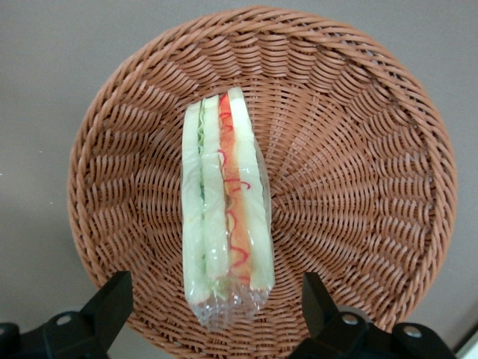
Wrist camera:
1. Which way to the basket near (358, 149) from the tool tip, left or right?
right
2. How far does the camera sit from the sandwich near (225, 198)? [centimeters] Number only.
16.9
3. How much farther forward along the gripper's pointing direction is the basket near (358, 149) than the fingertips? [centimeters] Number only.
9.3
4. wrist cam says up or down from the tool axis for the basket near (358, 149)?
up
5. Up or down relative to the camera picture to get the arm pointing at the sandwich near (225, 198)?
up
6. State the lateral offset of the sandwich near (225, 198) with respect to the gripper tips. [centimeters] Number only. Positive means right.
0.3
